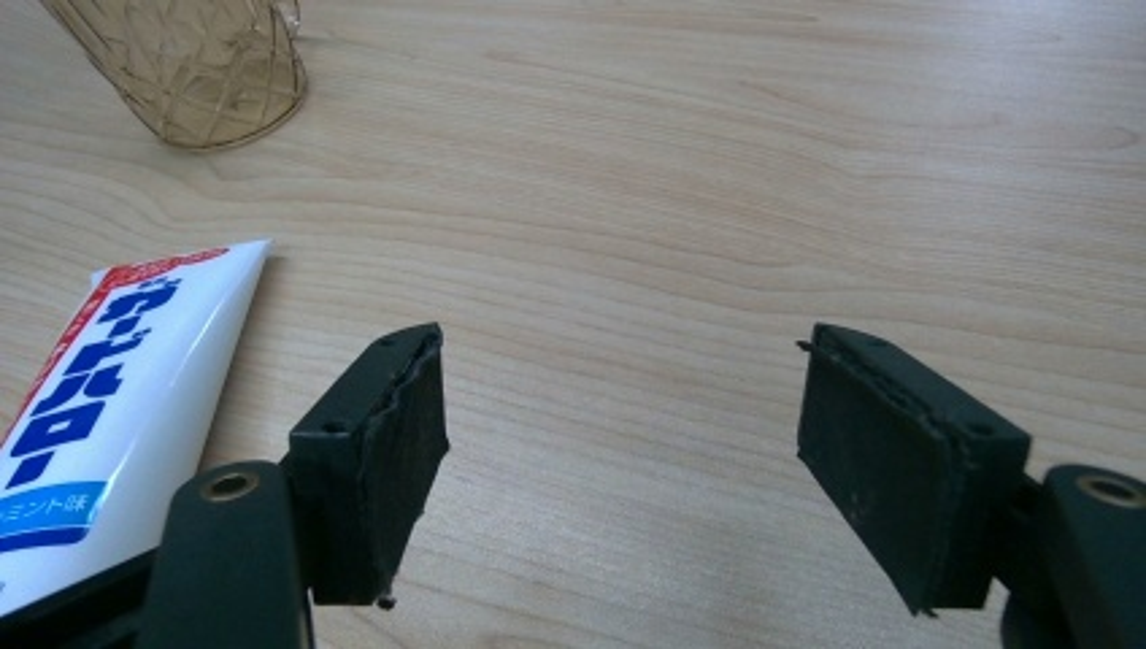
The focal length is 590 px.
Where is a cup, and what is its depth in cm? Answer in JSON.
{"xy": [195, 60], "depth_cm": 22.4}
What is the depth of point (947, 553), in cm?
6.9
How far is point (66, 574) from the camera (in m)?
0.119
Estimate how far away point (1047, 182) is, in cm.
19.9
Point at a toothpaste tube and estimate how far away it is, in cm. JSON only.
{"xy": [101, 444], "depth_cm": 13.5}
